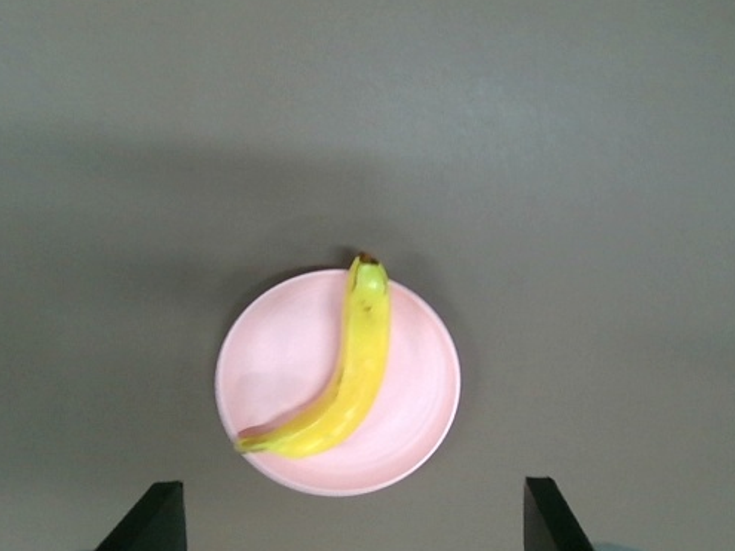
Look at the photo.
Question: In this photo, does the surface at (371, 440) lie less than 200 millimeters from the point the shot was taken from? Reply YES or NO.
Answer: NO

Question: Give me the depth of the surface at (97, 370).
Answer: approx. 487 millimeters

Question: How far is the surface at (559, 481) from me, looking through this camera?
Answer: approx. 514 millimeters

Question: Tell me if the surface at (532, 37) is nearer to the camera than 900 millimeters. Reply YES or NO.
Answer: YES

